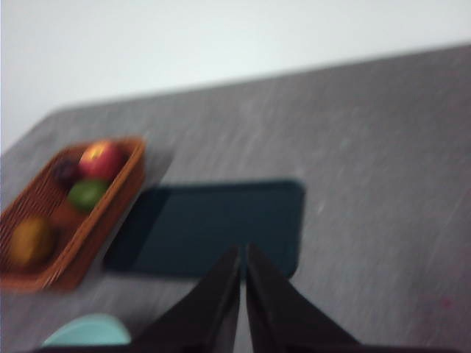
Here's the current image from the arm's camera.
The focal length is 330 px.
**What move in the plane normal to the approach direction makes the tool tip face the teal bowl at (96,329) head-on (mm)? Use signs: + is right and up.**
(-148, -195)

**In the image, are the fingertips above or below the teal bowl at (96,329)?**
above

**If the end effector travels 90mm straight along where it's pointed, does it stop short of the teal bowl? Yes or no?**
yes

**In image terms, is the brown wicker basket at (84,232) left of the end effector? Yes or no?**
yes

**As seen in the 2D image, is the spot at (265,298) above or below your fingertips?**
below

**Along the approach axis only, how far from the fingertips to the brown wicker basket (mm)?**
270

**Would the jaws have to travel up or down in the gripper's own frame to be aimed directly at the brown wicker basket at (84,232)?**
down

